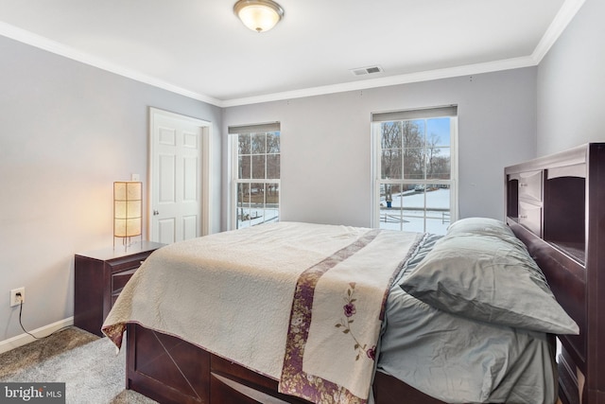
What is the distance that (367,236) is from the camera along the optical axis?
256 cm

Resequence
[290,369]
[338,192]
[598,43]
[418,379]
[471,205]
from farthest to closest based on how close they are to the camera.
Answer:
1. [338,192]
2. [471,205]
3. [598,43]
4. [290,369]
5. [418,379]

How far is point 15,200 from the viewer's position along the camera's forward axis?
2.41m

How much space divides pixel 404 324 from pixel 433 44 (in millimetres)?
2394

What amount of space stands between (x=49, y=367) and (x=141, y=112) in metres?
2.46

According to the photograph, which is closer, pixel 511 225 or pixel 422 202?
pixel 511 225

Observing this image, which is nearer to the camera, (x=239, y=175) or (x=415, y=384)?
(x=415, y=384)

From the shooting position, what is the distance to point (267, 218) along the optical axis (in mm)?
4328

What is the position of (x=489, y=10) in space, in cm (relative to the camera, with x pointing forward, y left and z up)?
(211, -128, 131)

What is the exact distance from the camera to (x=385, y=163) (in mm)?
3566

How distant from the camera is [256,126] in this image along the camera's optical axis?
4.24m

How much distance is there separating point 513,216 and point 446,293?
1.56 meters

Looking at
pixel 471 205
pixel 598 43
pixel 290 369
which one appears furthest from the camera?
pixel 471 205

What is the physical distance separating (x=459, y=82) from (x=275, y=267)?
2.77m

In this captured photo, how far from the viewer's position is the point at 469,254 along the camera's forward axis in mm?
1195

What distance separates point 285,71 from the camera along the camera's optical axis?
10.6ft

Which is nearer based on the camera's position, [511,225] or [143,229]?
[511,225]

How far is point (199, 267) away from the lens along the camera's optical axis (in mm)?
1689

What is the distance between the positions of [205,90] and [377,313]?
3.59 meters

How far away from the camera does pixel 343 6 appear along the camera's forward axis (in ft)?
6.73

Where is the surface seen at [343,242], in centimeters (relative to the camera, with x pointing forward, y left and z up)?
(231, -31, -31)

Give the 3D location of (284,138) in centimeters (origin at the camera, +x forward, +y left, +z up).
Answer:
(403, 24, 83)

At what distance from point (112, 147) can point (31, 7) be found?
4.24ft
